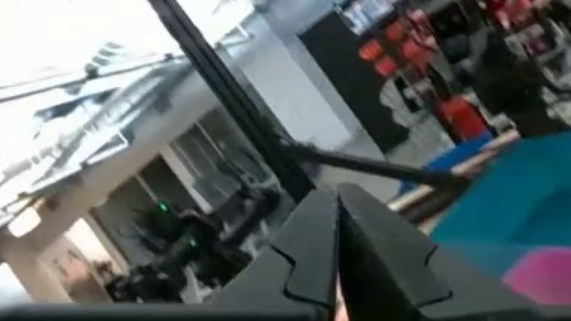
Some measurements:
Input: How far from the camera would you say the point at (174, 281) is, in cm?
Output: about 76.8 cm
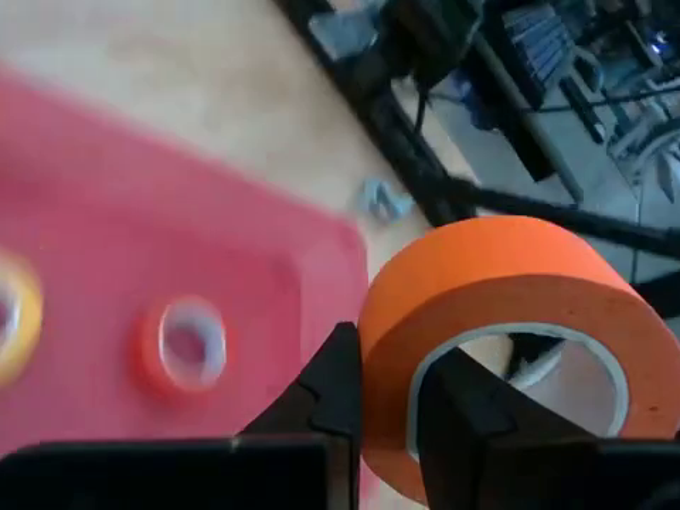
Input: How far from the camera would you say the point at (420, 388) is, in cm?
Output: about 8.8 cm
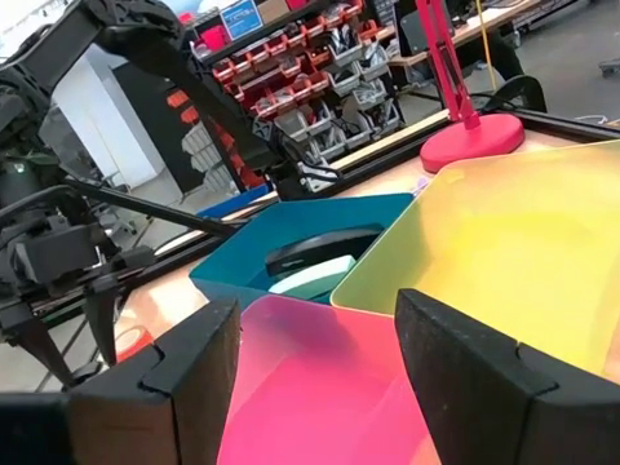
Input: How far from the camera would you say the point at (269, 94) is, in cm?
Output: about 231.1 cm
